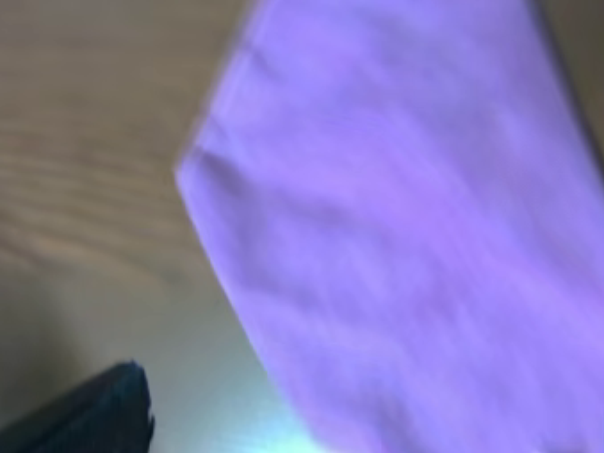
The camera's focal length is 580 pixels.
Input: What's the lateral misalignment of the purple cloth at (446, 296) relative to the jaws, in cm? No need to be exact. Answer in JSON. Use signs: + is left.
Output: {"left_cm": -4}
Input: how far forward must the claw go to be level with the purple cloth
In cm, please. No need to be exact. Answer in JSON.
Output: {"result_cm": 18}
